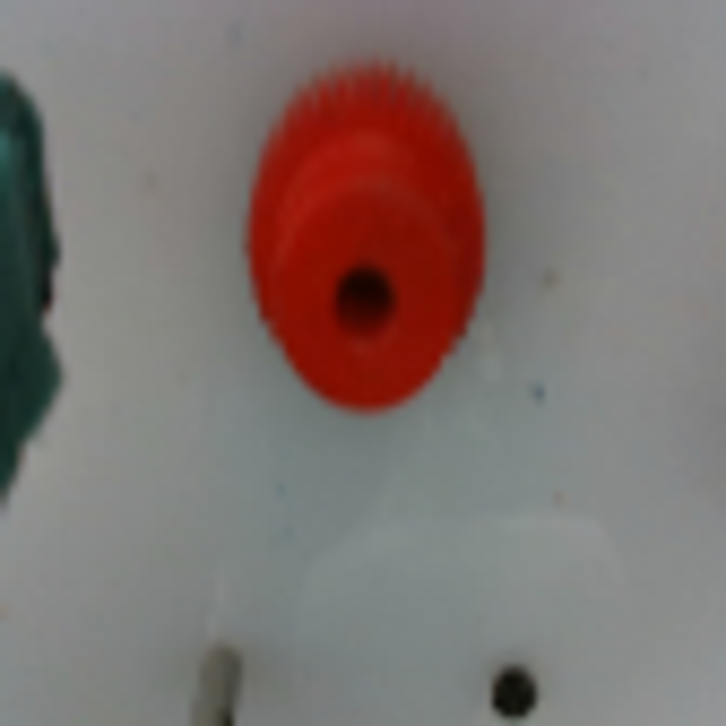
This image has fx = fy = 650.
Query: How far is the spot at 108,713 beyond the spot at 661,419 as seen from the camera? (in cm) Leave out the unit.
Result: 8.0
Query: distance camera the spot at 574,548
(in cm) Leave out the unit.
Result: 25.7
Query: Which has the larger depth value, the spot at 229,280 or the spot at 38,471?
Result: spot at 38,471
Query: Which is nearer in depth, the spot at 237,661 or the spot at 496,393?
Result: spot at 496,393
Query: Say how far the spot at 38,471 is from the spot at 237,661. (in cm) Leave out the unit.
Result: 12.9
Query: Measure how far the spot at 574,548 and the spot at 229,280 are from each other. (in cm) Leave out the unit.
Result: 17.6
